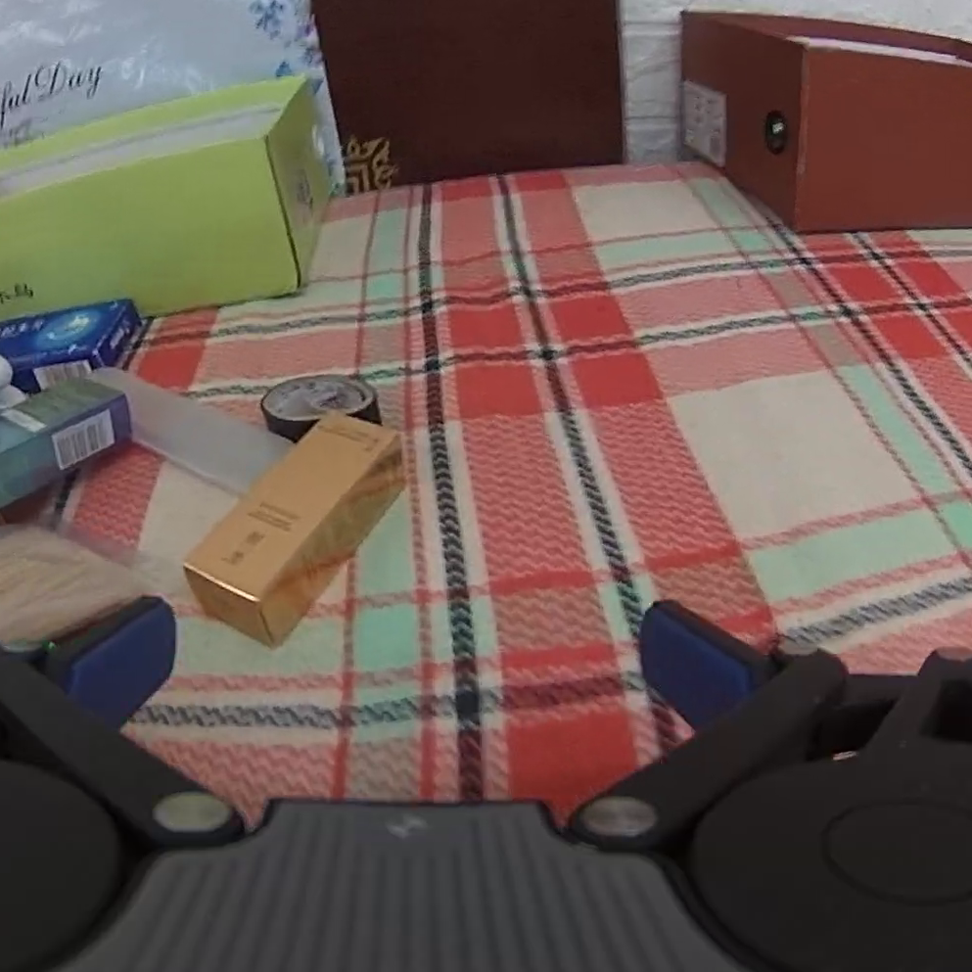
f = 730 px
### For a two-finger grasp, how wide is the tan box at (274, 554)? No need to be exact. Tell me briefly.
The tan box at (274, 554) is roughly 4cm across.

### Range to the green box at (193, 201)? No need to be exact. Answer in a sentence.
The green box at (193, 201) has a depth from the camera of 34cm.

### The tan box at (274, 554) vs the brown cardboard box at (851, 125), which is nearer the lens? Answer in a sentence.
Between the brown cardboard box at (851, 125) and the tan box at (274, 554), the nearer to the camera turns out to be the tan box.

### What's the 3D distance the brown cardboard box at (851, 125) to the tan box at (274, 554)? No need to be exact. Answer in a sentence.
The straight-line distance between the brown cardboard box at (851, 125) and the tan box at (274, 554) is 36cm.

